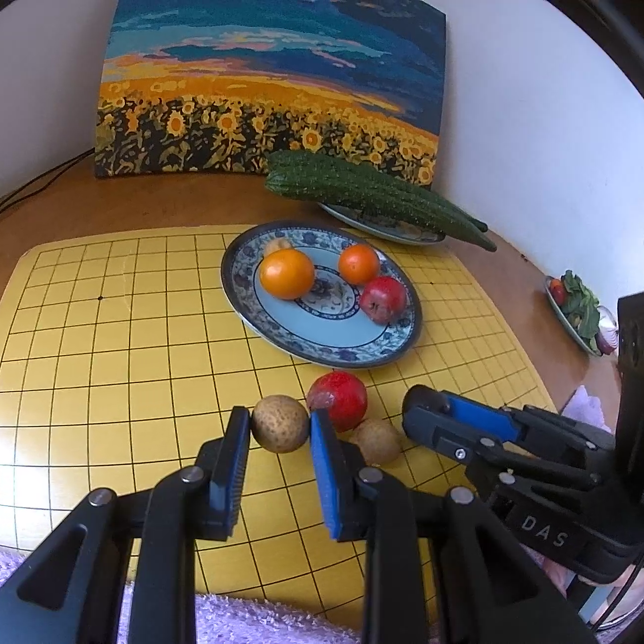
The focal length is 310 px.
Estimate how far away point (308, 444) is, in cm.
15.0
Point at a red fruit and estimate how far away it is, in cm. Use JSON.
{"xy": [337, 392], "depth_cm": 14.0}
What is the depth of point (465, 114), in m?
0.358
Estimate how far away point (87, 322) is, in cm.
16.8
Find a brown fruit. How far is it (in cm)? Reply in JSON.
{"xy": [279, 425], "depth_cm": 11.3}
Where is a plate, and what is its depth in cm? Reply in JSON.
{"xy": [323, 327], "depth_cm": 19.7}
